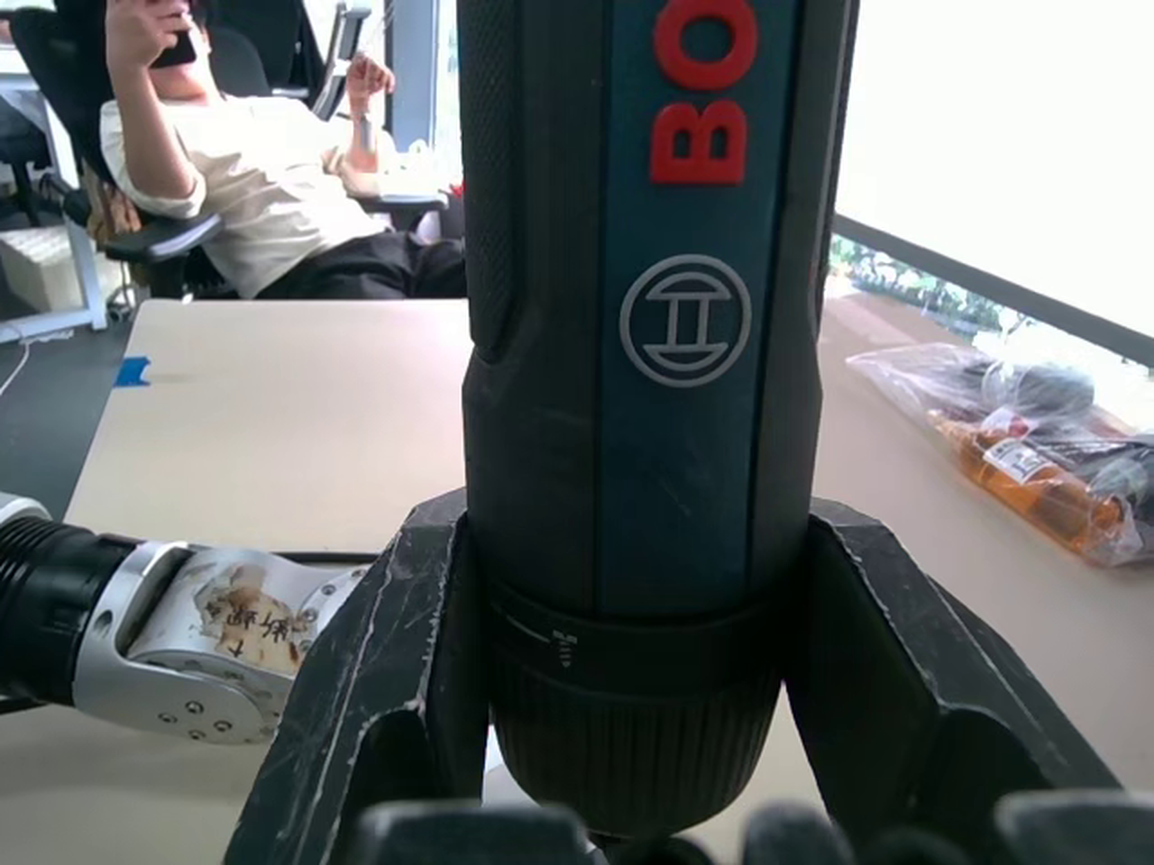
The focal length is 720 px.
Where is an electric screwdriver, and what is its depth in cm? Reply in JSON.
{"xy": [651, 139], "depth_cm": 5.9}
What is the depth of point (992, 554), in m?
0.424
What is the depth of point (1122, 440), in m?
0.456
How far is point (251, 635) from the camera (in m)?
0.222
